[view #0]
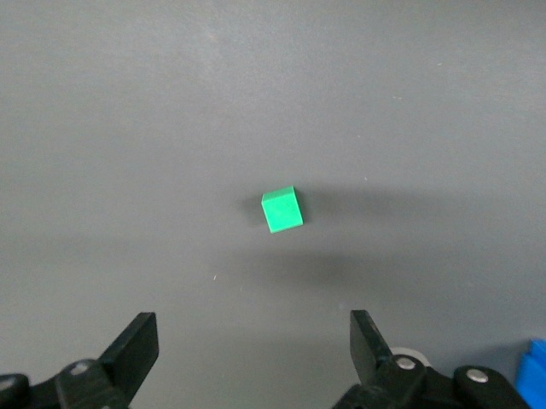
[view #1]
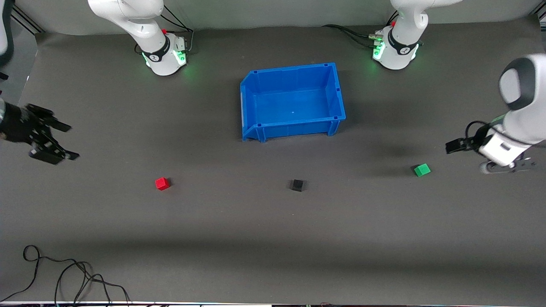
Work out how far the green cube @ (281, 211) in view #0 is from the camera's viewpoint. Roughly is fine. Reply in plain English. Its depth is about 0.34 m.
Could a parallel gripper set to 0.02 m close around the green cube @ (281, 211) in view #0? no
